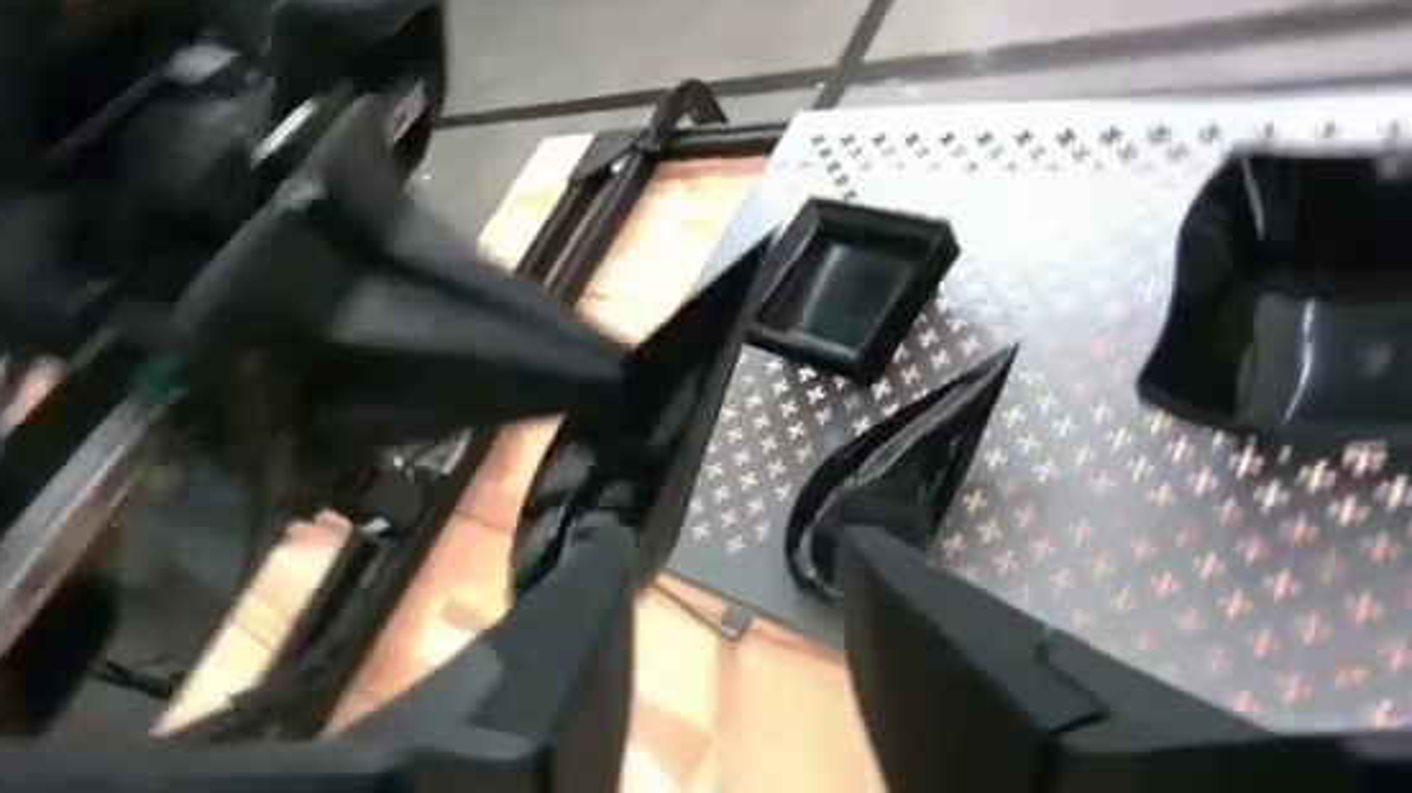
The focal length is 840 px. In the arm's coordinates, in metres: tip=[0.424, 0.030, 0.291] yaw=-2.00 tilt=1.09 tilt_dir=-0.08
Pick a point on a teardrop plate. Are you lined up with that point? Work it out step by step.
Teardrop plate: at (899, 461)
Where the gripper would land if it went straight down: (1043, 782)
Error right in the image ≈ -0.018 m
Error up in the image ≈ 0.096 m
Image right, in the arm's axes = (cos(yaw), sin(yaw)) = (cos(-2.00), sin(-2.00)) = (-0.416, -0.909)
Image up, in the arm's axes = (-sin(yaw), cos(yaw)) = (0.909, -0.416)
Move = error right × image right + error up × image up = -0.018 × (-0.416, -0.909) + 0.096 × (0.909, -0.416) = (0.095, -0.024) m
Goal = tip + move = (0.424, 0.030) + (0.095, -0.024) = (0.519, 0.006) m
Distance to move = √(0.095² + (-0.024)²) = 0.098 m
Lined up (within 0.02 m)? 0.098 ≥ 0.02, so no
